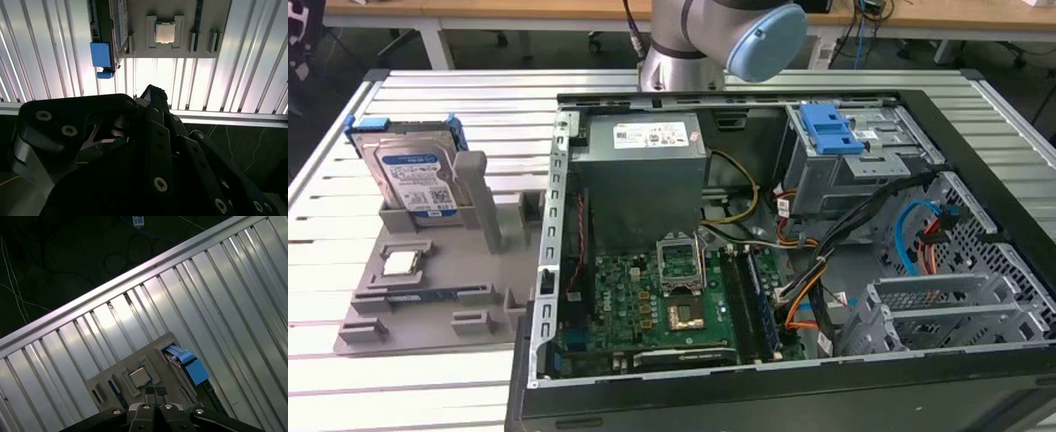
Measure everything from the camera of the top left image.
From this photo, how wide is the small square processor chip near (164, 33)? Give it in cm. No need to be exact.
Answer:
3 centimeters
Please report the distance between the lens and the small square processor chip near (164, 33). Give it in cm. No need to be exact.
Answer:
31 centimeters
